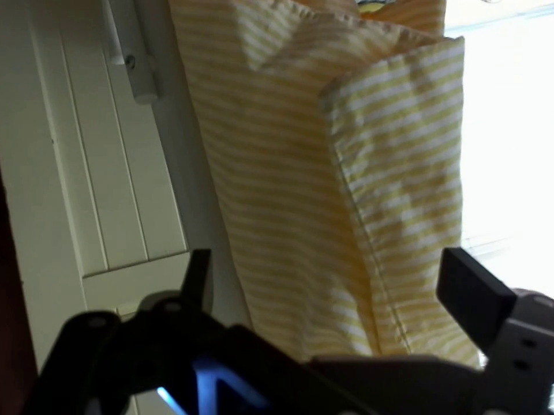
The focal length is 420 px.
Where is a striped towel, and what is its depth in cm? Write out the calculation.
Location: (380, 200)
Edge pixels: (215, 186), (459, 176)
Size in pixels = sqrt((459 - 215)^2 + (186 - 176)^2) = 244 px
Actual size: about 13.5 cm
Depth = focal length * actual size / size in pixels = 420 * 13.5 / 244 = 23.2 cm
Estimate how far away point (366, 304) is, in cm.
22.9
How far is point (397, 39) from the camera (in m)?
0.25
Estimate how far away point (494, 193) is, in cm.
100.0
